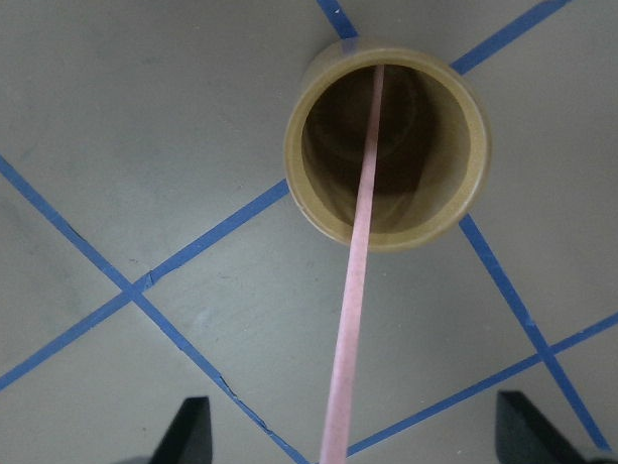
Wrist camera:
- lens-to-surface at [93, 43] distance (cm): 28.8
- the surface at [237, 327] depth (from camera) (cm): 37.3
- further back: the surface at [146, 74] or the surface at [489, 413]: surface at [489, 413]
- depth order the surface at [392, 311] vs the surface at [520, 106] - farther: surface at [392, 311]
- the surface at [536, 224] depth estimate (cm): 33.2
